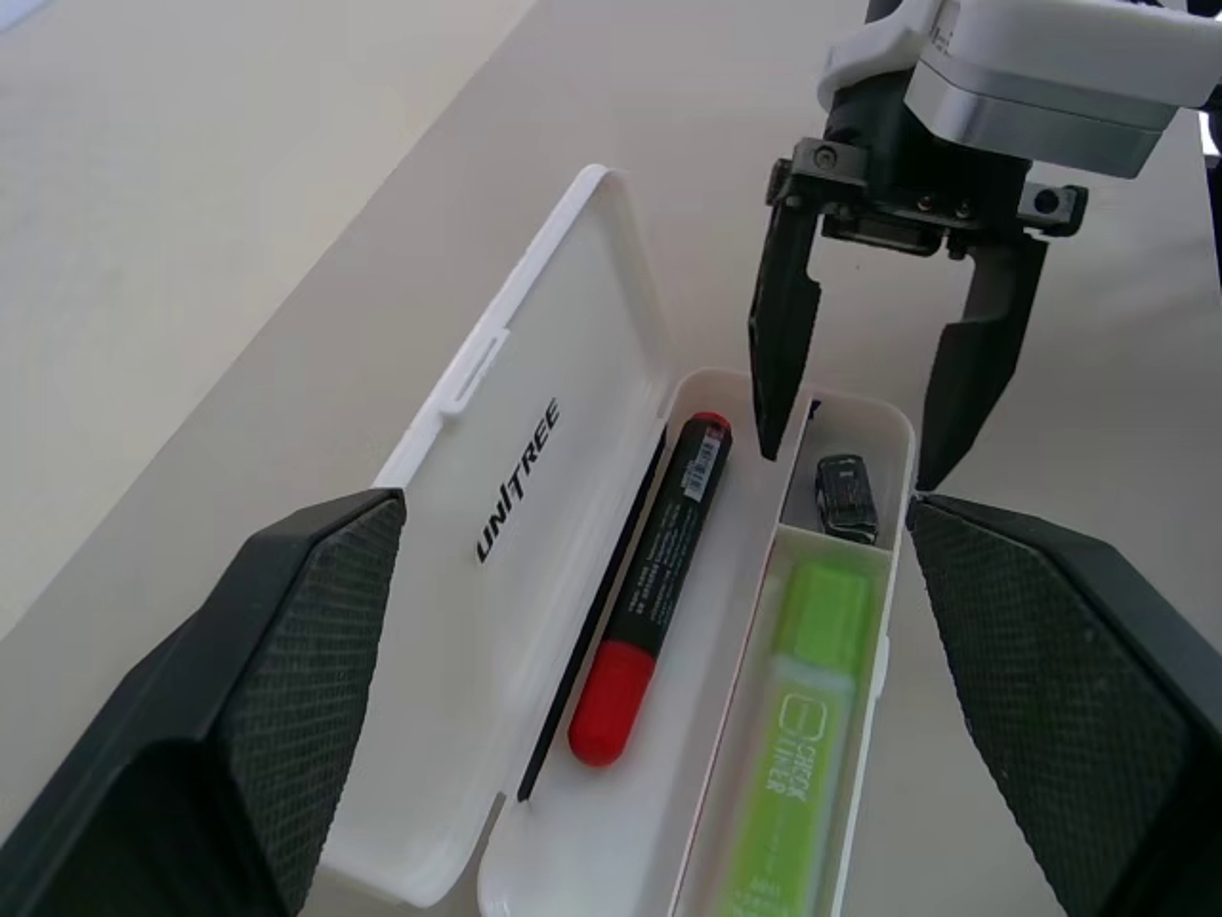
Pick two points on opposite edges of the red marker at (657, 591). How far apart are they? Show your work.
Physical size ~ 1.7 cm
Endpoints: (625, 580), (677, 598)
Apparent size = sqrt((677 - 625)**2 + (598 - 580)**2) = 55 px
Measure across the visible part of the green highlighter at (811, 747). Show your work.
Physical size ~ 2.3 cm
Endpoints: (756, 735), (842, 754)
Apparent size = sqrt((842 - 756)**2 + (754 - 735)**2) = 88 px
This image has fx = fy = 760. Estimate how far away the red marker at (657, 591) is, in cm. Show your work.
Depth = focal length * physical size / apparent size = 760 * 1.7 / 55 = 23.5 cm
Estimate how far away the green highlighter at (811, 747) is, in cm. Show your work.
Depth = focal length * physical size / apparent size = 760 * 2.3 / 88 = 19.9 cm
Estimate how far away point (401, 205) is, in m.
0.372
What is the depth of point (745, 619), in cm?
23.0
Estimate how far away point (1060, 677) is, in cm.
6.9
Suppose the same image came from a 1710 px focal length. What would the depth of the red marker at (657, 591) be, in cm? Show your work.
Depth = focal length * physical size / apparent size = 1710 * 1.7 / 55 = 52.9 cm
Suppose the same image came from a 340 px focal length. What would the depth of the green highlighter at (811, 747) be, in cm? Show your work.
Depth = focal length * physical size / apparent size = 340 * 2.3 / 88 = 8.9 cm
